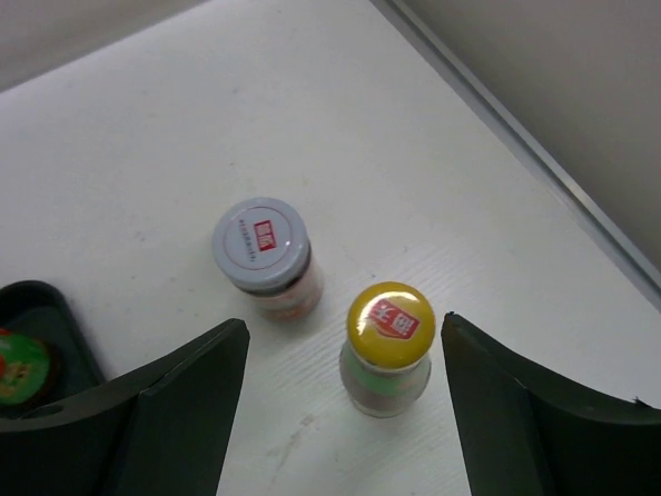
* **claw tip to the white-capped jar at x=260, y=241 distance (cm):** 15
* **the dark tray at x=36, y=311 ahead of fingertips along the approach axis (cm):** 13
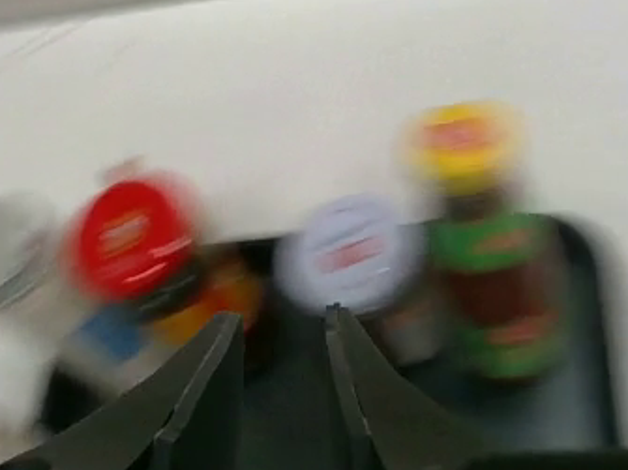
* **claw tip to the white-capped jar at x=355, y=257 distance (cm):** 20
